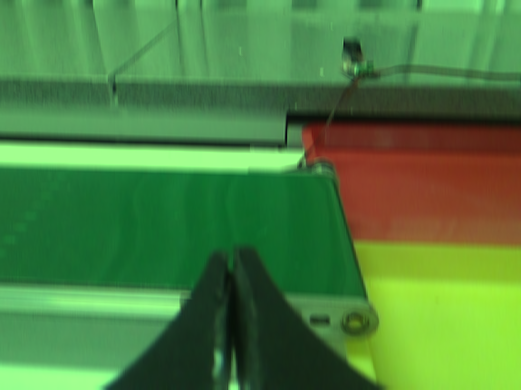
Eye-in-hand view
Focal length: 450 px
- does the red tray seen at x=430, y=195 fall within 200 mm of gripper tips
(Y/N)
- N
